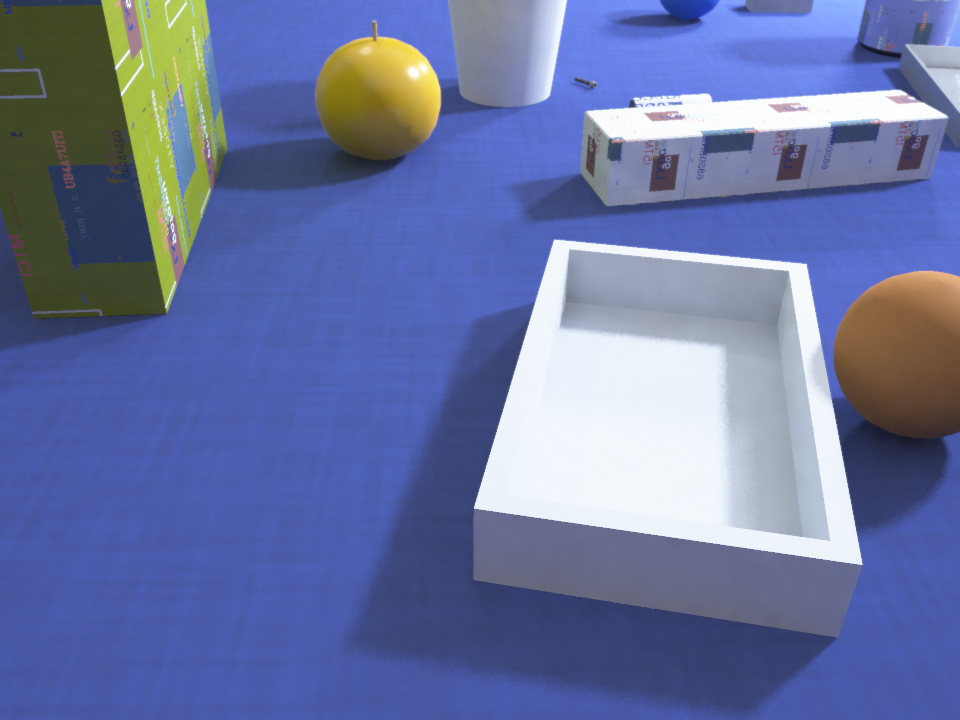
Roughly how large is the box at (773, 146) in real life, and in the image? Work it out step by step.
Actual size ~ 19.4 cm
Edges: (581, 160), (943, 135)
Size in pixels = sqrt((943 - 581)**2 + (160 - 135)**2) = 363 px
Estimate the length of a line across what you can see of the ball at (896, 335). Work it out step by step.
Actual size ~ 5.2 cm
Edges: (896, 276), (896, 433)
Size in pixels = 433 - 276 = 157 px
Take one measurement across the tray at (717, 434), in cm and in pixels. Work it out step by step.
Actual size ~ 10.1 cm
Edges: (506, 401), (841, 454)
Size in pixels = sqrt((841 - 506)**2 + (454 - 401)**2) = 339 px
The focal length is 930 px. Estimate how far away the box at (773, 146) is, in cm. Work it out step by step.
Distance from the camera = focal length * actual size / size in pixels = 930 * 19.4 / 363 = 49.7 cm
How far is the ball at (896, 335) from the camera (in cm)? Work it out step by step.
Distance from the camera = focal length * actual size / size in pixels = 930 * 5.2 / 157 = 30.8 cm
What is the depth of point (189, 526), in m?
0.287
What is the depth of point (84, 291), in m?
0.381
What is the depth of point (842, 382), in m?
0.320
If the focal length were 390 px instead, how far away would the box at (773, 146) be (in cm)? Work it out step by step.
Distance from the camera = focal length * actual size / size in pixels = 390 * 19.4 / 363 = 20.8 cm
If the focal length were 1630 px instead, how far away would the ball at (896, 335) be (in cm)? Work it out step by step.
Distance from the camera = focal length * actual size / size in pixels = 1630 * 5.2 / 157 = 54.0 cm
